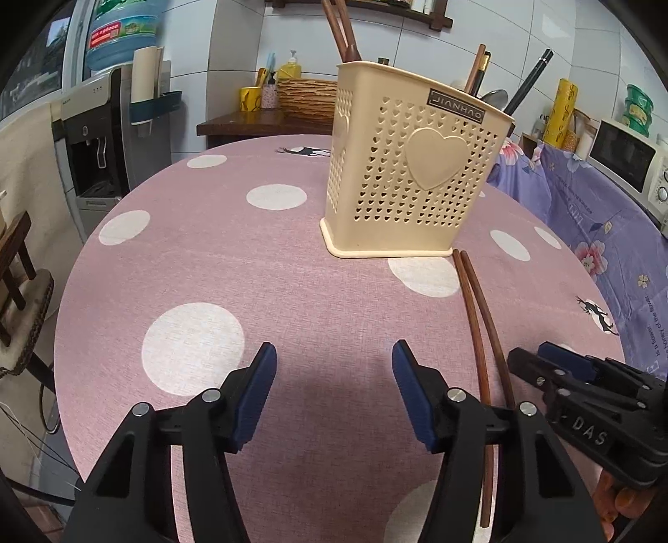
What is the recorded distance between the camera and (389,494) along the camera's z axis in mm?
92

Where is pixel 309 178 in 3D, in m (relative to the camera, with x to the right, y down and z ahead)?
(-0.035, -0.140, 0.333)

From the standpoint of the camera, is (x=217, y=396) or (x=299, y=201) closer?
(x=217, y=396)

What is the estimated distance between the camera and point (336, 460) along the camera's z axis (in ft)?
0.343

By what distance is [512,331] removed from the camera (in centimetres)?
18.2

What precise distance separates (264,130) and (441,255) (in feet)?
2.064

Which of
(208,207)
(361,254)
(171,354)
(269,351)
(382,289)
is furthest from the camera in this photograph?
(208,207)

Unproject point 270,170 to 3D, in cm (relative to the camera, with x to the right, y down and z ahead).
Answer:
(-9.4, -16.1, 34.4)

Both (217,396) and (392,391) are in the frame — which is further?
(392,391)

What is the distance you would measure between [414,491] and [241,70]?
46.47 inches

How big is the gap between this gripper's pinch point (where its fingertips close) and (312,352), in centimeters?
2.5

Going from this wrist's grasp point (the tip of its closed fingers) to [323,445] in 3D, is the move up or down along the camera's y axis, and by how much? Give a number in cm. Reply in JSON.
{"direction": "down", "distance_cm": 4.8}

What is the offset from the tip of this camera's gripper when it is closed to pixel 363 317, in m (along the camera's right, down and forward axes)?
(0.020, -0.009, 0.044)

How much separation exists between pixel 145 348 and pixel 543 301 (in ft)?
1.224

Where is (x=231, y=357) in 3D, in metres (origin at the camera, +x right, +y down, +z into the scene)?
(-0.061, 0.045, 0.137)

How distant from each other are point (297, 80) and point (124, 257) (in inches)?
26.33

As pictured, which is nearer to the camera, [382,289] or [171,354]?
[171,354]

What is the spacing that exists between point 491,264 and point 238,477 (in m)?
0.298

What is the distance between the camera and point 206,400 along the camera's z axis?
6.8cm

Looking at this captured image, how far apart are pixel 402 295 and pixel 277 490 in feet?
0.522

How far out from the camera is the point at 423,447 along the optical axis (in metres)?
0.112

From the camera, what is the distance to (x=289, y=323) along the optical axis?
0.533ft

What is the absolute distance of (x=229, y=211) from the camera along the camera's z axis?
0.248 metres

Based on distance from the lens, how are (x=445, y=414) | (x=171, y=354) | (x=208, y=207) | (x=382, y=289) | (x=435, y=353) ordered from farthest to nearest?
(x=208, y=207), (x=382, y=289), (x=435, y=353), (x=171, y=354), (x=445, y=414)

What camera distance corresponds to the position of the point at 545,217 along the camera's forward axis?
67.2 centimetres

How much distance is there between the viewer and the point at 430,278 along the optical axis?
0.217 meters

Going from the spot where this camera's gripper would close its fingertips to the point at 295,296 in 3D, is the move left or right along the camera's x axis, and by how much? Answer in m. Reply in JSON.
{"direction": "left", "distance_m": 0.027}
